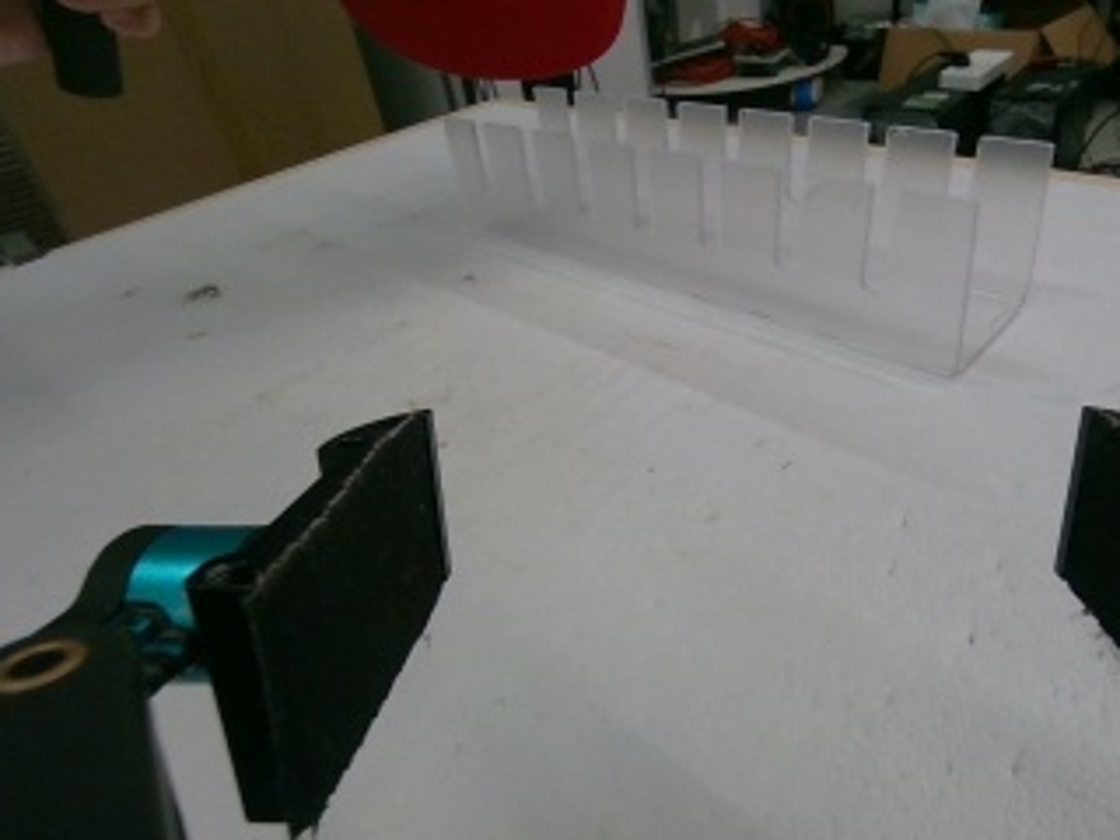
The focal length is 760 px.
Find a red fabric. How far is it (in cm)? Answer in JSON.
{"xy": [484, 40], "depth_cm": 33.0}
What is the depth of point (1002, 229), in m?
0.30
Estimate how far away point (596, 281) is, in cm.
37.1
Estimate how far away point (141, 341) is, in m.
0.38
